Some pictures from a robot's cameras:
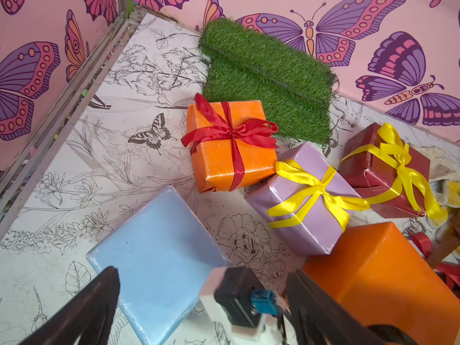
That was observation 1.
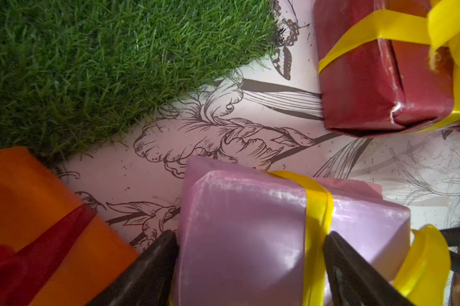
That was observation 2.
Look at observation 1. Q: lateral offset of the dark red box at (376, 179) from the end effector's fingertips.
32.5 centimetres right
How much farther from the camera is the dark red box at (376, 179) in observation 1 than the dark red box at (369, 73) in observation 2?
23.1 centimetres
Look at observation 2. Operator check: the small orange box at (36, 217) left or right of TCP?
left
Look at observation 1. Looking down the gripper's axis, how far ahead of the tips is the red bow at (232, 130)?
25.1 centimetres
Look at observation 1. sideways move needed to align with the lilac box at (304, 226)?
15.4 centimetres right
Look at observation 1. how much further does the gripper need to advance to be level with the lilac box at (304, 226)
16.4 centimetres
